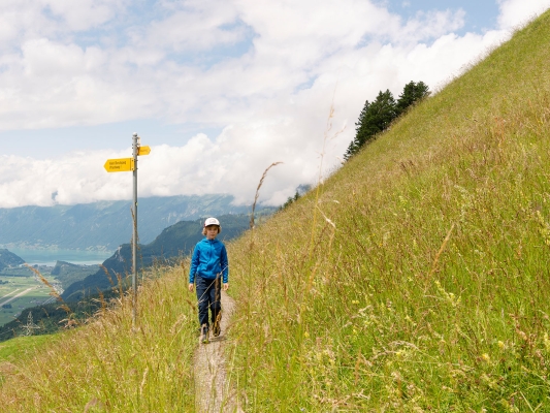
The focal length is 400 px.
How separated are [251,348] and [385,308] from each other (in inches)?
43.3

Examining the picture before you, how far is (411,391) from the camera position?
218 centimetres

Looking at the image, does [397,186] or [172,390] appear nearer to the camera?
[172,390]

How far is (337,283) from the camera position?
3659 mm

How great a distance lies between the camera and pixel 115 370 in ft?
11.1

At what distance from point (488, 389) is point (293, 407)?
1.35 m

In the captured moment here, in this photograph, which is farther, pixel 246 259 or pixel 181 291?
pixel 246 259

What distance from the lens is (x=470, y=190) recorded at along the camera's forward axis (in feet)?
17.0

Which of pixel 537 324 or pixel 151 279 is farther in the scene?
pixel 151 279

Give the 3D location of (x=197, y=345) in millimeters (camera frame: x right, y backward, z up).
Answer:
(-1101, -5662, -1976)

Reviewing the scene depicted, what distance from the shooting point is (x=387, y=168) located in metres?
11.9

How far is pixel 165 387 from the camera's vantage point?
286 cm

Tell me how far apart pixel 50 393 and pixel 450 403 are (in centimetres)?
393

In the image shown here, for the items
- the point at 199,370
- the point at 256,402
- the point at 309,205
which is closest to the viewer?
the point at 256,402

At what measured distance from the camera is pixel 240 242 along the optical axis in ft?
53.8

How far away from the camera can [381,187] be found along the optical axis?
8.34 m

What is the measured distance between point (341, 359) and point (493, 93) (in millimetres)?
18100

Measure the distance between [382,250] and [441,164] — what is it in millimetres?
4185

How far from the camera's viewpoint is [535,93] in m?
11.1

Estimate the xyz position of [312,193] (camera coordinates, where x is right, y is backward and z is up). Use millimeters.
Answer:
(2272, -24347, 786)

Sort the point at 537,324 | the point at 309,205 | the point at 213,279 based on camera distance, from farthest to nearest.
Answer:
the point at 309,205, the point at 213,279, the point at 537,324

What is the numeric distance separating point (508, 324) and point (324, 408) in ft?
4.10

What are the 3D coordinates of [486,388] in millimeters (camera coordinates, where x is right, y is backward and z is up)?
(1097, -2066, -945)
